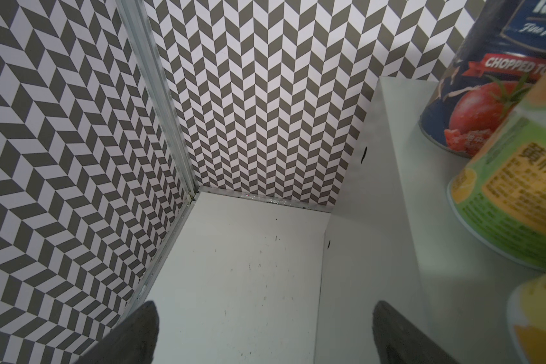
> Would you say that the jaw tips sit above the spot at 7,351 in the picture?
Yes.
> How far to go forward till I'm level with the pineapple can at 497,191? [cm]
4 cm.
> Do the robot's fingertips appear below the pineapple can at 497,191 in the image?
Yes.
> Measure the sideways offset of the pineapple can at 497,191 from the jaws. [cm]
13 cm right.
